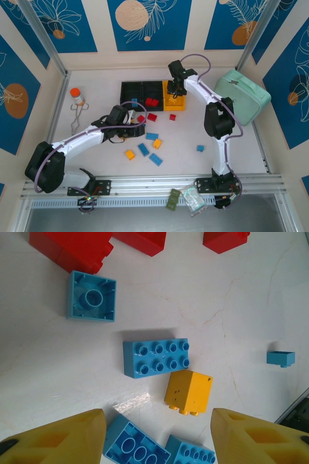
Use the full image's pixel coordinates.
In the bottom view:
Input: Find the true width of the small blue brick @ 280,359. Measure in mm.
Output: about 26 mm
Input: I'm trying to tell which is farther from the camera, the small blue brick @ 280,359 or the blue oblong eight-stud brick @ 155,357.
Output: the small blue brick
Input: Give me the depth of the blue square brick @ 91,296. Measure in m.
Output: about 0.142 m
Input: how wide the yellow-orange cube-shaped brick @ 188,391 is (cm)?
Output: about 4.4 cm
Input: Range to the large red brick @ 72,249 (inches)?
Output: about 4.6 in
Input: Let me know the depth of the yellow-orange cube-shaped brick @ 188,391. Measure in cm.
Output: about 18.1 cm
